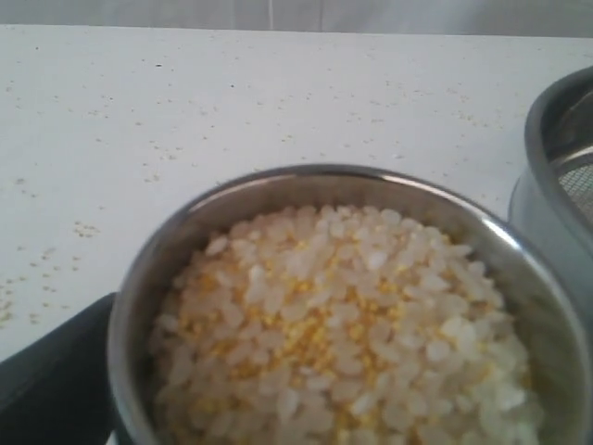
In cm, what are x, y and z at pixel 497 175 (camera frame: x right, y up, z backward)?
(9.9, 1.3, -22.4)

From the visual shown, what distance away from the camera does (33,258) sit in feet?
0.55

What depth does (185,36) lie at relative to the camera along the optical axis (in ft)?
1.17

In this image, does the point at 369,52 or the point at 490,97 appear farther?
the point at 369,52

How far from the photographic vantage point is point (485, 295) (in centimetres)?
10.0

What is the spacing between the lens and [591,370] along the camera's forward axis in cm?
7.7

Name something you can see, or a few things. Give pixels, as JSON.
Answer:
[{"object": "grains", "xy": [343, 314]}, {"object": "small steel cup", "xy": [166, 251]}]

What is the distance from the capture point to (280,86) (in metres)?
0.29

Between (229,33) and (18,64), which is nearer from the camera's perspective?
(18,64)

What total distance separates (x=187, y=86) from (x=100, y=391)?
0.22 meters

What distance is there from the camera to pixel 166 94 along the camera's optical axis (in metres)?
0.28

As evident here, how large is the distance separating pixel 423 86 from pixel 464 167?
9.5 centimetres

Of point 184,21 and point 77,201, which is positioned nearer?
point 77,201

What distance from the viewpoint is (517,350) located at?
0.09 metres

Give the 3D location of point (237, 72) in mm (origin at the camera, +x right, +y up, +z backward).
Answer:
(-38, 87, -307)

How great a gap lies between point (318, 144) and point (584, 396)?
0.18m

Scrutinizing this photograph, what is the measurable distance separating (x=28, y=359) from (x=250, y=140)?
0.17 metres

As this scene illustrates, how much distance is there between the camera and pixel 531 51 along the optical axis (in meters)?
0.36
